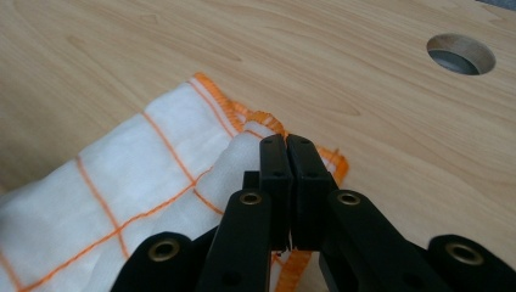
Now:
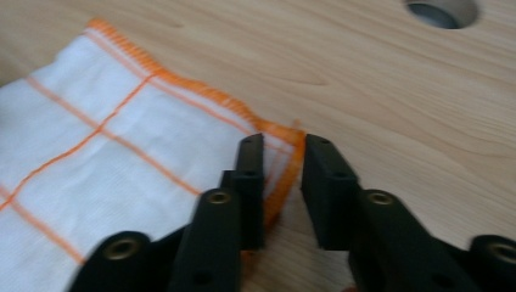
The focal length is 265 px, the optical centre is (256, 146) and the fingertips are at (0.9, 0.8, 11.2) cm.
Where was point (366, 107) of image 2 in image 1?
[394, 136]
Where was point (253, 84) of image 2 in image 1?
[300, 111]
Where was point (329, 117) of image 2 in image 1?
[362, 142]
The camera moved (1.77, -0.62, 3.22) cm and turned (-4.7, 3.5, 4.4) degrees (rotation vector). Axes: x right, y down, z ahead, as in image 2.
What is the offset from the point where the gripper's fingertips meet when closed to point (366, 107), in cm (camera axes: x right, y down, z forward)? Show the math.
Match in image 1: (394, 136)
Lens distortion: small
Corrected for the turn = (394, 136) rotated by (4.7, -3.5, -4.4) degrees = (373, 105)
Shift in x = 373 - 366 = 7 px, too small to triangulate
Estimated depth ~ 13.8 cm
Right of the camera = (x - centre x) * depth / focal length = (366 - 256) * 13.8 / 265 = 5.7 cm
Down from the camera = (y - centre y) * depth / focal length = (107 - 146) * 13.8 / 265 = -2.0 cm
From the fingertips = (right, down, depth) - fingertips = (5.7, -2.0, 13.8) - (0.9, 0.8, 11.2) = (4.8, -2.8, 2.6) cm
Between the fingers? no
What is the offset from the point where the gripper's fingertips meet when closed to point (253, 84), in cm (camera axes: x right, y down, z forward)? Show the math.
Match in image 1: (300, 111)
Lens distortion: small
Corrected for the turn = (300, 111) rotated by (4.7, -3.5, -4.4) degrees = (280, 86)
Shift in x = 280 - 253 = 27 px
Pixels from centre = 280 - 256 = 24 px
Depth = (focal length * move right - pixels from centre * move ahead) / shift = (265 * 1.77 - 24 * 3.22) / 27 = (469.05 - 77.28) / 27 = 391.77 / 27 = 14.5 cm
Right of the camera = (x - centre x) * depth / focal length = (253 - 256) * 14.5 / 265 = -0.2 cm
Down from the camera = (y - centre y) * depth / focal length = (84 - 146) * 14.5 / 265 = -3.4 cm
From the fingertips = (right, down, depth) - fingertips = (-0.2, -3.4, 14.5) - (0.9, 0.8, 11.2) = (-1.1, -4.2, 3.3) cm
Between the fingers? no
